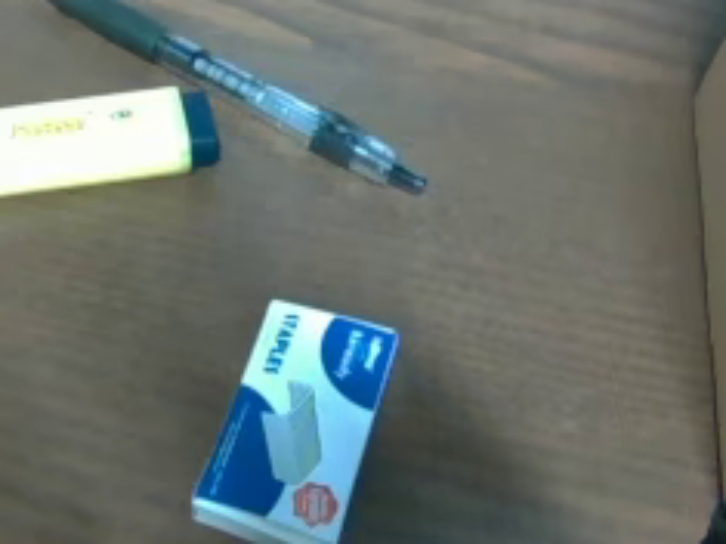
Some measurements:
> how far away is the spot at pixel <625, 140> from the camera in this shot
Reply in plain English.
From where the picture was taken, the spot at pixel <625, 140> is about 30.0 cm away.
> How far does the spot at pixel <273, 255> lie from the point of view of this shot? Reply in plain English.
The camera is separated from the spot at pixel <273, 255> by 26.0 cm.
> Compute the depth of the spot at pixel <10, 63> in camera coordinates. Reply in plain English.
From where the picture was taken, the spot at pixel <10, 63> is about 28.6 cm away.
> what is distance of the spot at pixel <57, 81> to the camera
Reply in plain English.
In this image, the depth of the spot at pixel <57, 81> is roughly 28.5 cm.
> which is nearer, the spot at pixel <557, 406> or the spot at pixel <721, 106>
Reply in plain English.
Of the spot at pixel <557, 406> and the spot at pixel <721, 106>, the shallower in depth is the spot at pixel <557, 406>.
